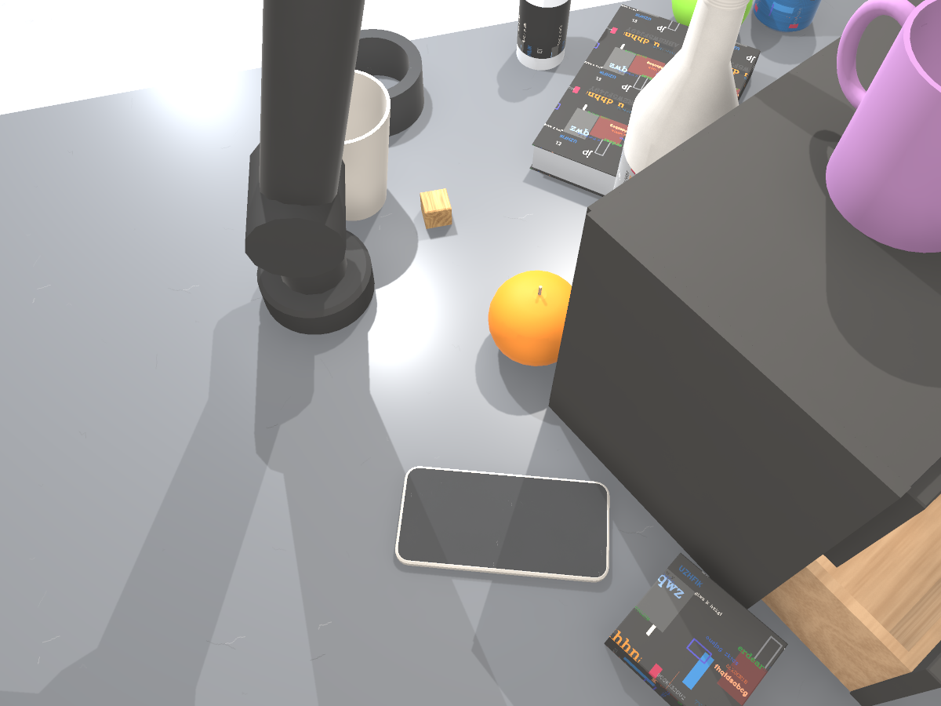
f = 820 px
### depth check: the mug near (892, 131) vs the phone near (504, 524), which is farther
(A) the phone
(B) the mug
(A)

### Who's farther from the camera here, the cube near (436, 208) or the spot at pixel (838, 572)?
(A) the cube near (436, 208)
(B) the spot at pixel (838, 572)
(A)

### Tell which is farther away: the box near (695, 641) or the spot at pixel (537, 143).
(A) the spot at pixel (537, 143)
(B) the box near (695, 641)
(A)

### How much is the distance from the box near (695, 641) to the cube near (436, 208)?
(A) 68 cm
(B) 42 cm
(B)

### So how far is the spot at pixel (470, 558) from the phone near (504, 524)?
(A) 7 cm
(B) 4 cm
(B)

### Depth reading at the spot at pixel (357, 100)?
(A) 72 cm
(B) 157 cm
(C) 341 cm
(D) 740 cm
(A)

